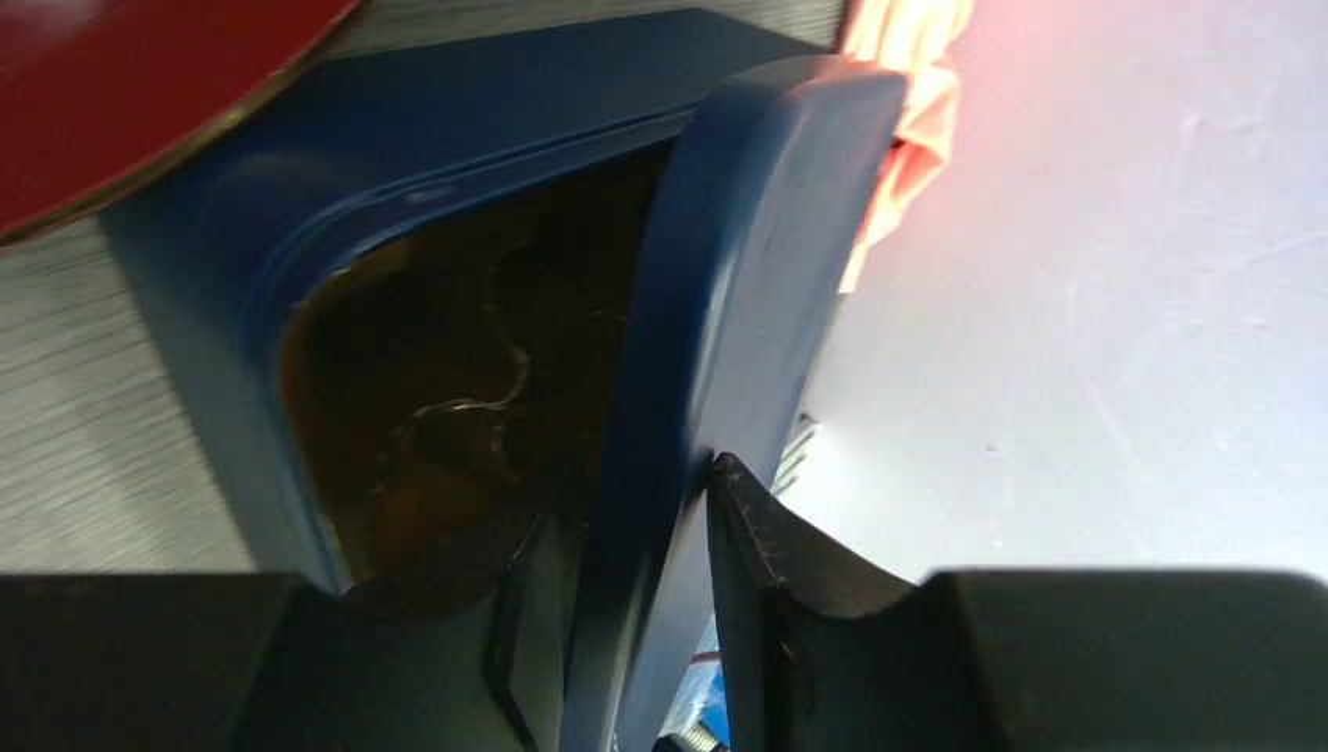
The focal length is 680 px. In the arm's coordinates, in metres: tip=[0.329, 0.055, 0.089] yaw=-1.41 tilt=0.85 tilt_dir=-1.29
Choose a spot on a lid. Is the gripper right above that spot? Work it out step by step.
Lid: pixel (130, 74)
Going straight down, the gripper lands at: (434, 318)
Offset right in the image: about -0.043 m
Offset up in the image: about 0.082 m
Image right, in the arm's axes = (cos(yaw), sin(yaw)) = (cos(-1.41), sin(-1.41)) = (0.160, -0.987)
Image up, in the arm's axes = (-sin(yaw), cos(yaw)) = (0.987, 0.160)
Move = offset right * image right + offset up * image up = -0.043 * (0.160, -0.987) + 0.082 * (0.987, 0.160) = (0.074, 0.056) m
Goal = tip + move = (0.329, 0.055) + (0.074, 0.056) = (0.403, 0.111) m
Distance to move = sqrt(0.074^2 + 0.056^2) = 0.093 m
Lined up (within 0.02 m)? 0.093 >= 0.02, so no
